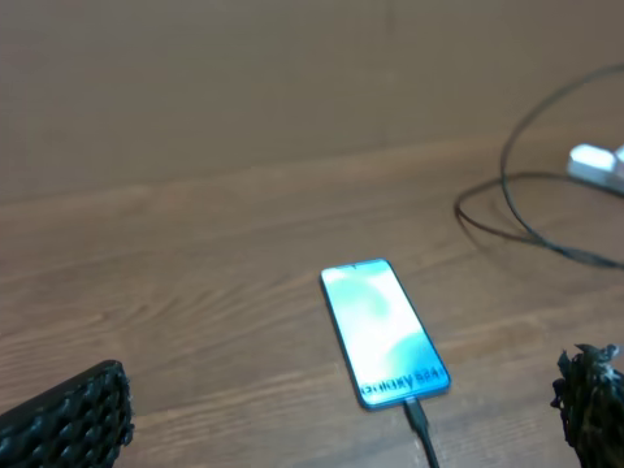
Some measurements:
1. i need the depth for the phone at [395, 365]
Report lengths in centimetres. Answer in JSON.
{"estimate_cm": 35}
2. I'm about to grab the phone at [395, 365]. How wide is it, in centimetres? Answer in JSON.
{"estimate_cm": 8}
